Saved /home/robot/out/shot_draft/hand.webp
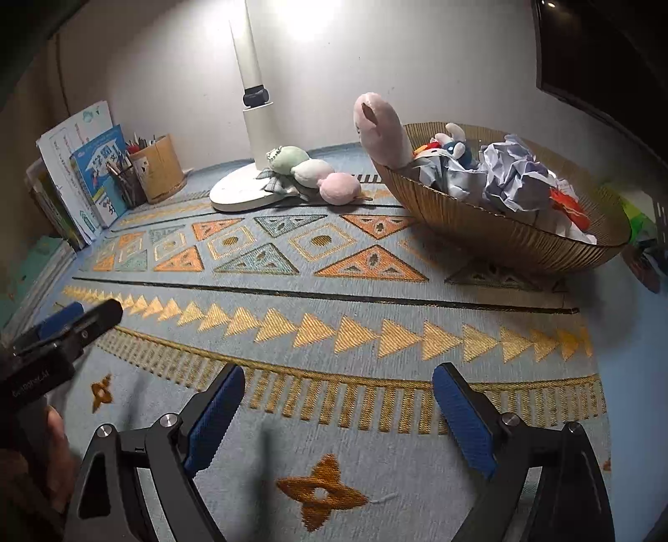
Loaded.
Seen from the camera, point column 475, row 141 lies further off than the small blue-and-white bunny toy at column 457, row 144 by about 72 millimetres.
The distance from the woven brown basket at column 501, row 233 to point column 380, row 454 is 132 millimetres.
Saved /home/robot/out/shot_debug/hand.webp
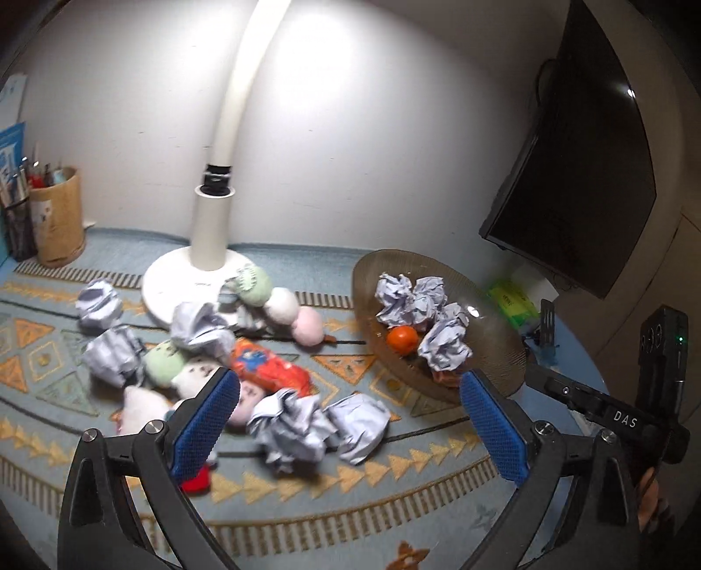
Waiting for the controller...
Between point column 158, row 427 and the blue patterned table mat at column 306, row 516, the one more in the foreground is point column 158, row 427.
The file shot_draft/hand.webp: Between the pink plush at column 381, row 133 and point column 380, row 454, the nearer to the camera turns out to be point column 380, row 454.
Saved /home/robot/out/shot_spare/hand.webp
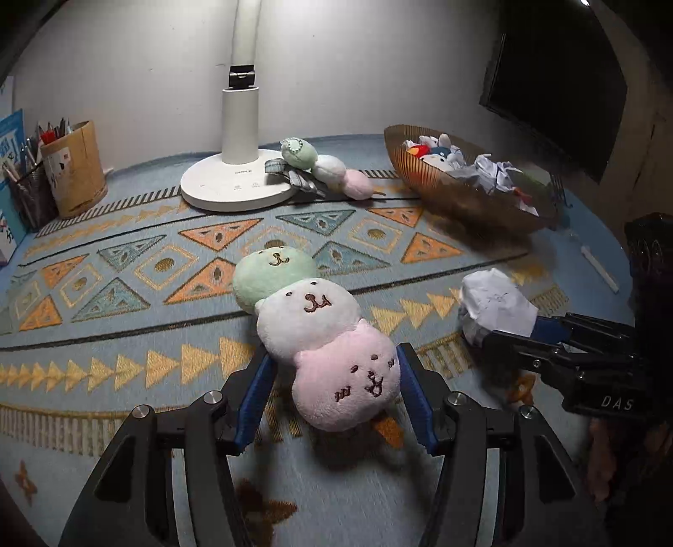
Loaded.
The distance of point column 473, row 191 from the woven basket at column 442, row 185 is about 33 millimetres.
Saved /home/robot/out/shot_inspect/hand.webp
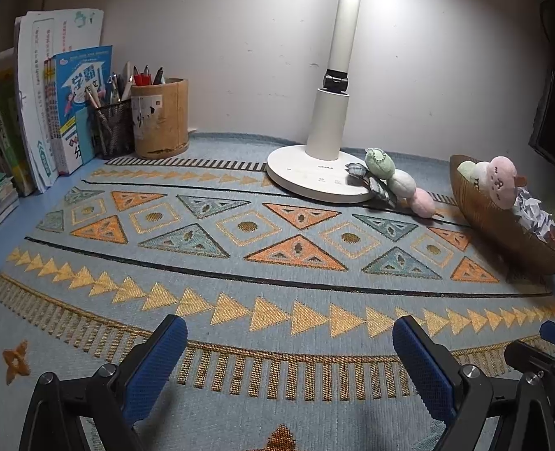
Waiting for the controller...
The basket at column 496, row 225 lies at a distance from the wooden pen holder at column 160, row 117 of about 455 millimetres.
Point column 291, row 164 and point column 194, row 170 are 131 millimetres apart.
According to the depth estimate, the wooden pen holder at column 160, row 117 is 319 millimetres from the camera.
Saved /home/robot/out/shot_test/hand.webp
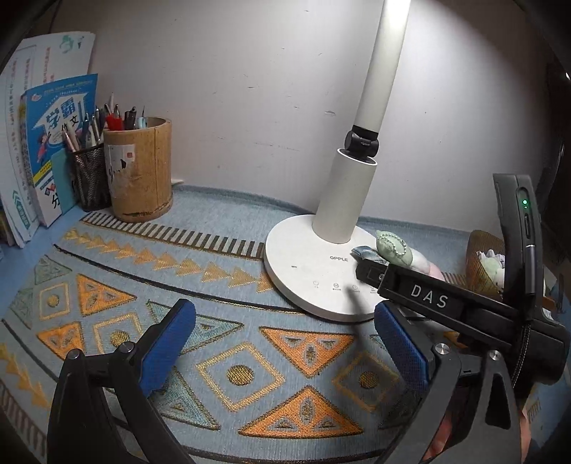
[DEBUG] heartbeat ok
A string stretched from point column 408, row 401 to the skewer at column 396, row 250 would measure 144 millimetres.
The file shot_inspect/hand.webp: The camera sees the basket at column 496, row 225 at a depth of 201 millimetres.
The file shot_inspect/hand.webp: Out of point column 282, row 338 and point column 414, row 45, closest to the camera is point column 282, row 338.
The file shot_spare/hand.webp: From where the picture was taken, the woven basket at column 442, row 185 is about 228 millimetres away.
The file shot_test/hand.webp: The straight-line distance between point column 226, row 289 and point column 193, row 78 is 265 millimetres.
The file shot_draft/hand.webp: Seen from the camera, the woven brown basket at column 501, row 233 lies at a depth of 117 millimetres.
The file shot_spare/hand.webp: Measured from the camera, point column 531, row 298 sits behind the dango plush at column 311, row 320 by 116 millimetres.
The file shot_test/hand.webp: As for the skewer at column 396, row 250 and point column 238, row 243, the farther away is point column 238, row 243.
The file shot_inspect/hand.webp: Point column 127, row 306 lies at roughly 152 millimetres from the camera.
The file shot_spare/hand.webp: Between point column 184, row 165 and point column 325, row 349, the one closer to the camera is point column 325, row 349.
